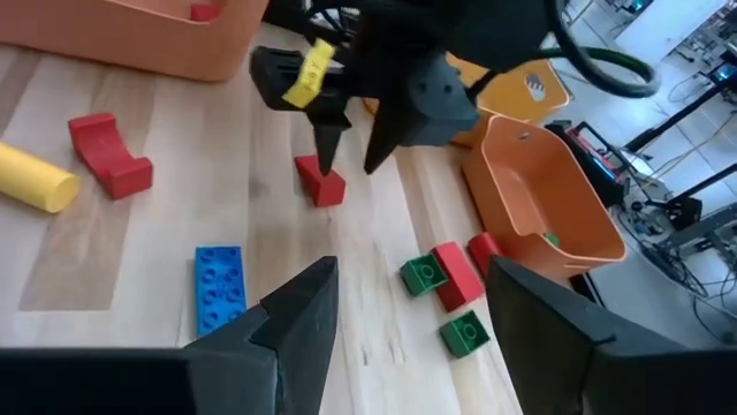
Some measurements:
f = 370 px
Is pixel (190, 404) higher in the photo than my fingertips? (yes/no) No.
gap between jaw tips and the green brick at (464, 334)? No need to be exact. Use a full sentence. The gap between the jaw tips and the green brick at (464, 334) is about 0.25 meters.
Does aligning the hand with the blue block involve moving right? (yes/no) No.
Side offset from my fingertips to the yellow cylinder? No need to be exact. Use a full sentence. The left/right gap between the gripper fingers and the yellow cylinder measures 0.23 meters to the left.
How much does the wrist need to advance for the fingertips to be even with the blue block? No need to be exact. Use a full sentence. Depth-wise, along the approach, the blue block lies in front of the fingers by 0.14 meters.
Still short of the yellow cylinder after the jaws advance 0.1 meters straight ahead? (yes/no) Yes.
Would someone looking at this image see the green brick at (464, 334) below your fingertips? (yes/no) Yes.
